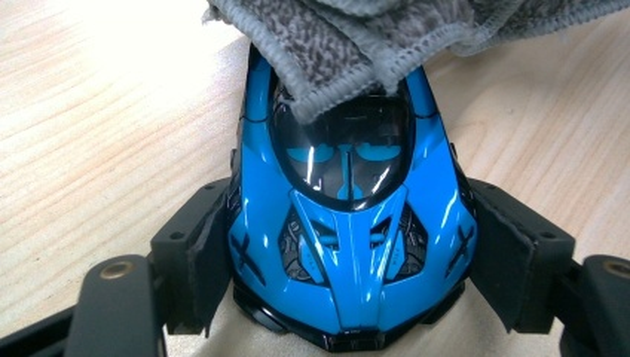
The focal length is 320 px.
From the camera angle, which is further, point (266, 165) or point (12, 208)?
point (12, 208)

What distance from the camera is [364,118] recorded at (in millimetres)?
87

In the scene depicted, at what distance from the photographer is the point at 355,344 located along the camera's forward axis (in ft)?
0.236

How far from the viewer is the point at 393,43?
0.077 metres

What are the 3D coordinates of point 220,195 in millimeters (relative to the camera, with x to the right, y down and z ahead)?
(-24, 4, 82)

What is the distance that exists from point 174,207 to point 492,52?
0.159m

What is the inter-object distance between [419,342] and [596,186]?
0.091 meters

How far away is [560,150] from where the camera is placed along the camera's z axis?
12.7cm

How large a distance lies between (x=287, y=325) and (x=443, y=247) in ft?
0.132

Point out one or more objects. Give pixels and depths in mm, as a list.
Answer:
- glossy blue toy car (349, 223): 76 mm
- cloth (349, 37): 78 mm

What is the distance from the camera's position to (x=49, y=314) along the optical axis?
0.315 feet

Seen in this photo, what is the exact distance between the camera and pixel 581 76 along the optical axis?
0.485 ft

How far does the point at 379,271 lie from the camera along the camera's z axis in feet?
0.239

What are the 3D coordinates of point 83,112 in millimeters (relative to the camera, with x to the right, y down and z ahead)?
(-97, -28, 134)

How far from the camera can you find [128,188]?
11.7 cm

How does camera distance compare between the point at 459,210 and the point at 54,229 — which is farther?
the point at 54,229

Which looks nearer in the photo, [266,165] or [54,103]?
[266,165]

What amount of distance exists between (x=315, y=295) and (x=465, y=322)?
0.177ft
